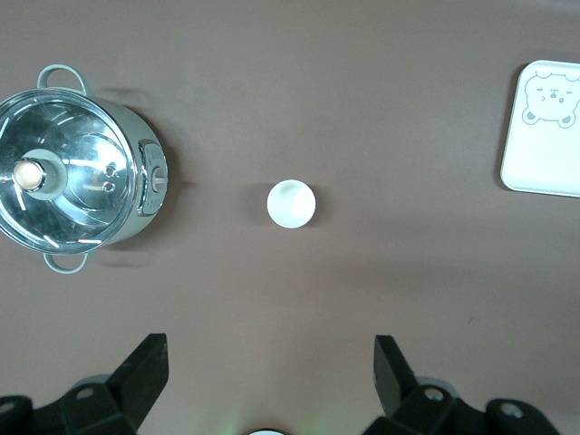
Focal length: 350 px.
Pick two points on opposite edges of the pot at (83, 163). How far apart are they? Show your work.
True span ≈ 25.7 cm
Opposite edges: (16, 241), (118, 104)
Span in pixels = sqrt((118 - 16)^2 + (241 - 104)^2) = 171 px
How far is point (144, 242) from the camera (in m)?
0.66
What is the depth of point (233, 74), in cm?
61.3
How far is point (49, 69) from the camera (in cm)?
50.2
